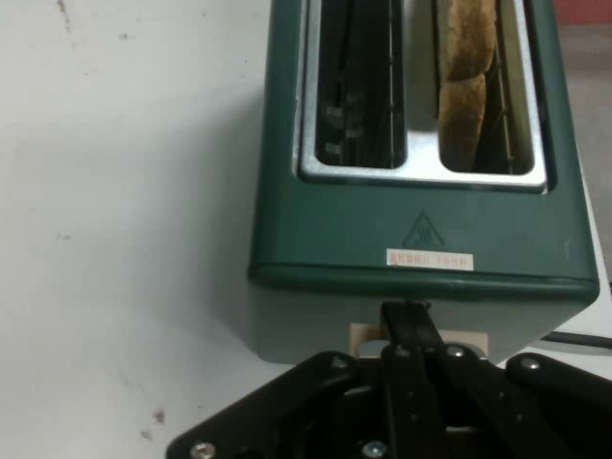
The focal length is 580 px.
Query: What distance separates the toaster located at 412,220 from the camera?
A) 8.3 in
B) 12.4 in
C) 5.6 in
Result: A)
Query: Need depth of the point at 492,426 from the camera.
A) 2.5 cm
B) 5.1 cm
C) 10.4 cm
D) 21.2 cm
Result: C)
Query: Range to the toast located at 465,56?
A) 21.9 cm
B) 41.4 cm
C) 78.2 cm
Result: A)
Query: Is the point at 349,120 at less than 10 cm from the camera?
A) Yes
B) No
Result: B)
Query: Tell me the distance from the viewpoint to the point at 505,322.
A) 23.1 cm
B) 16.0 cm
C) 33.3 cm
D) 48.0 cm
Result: A)
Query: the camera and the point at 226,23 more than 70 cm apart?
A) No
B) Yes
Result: A)
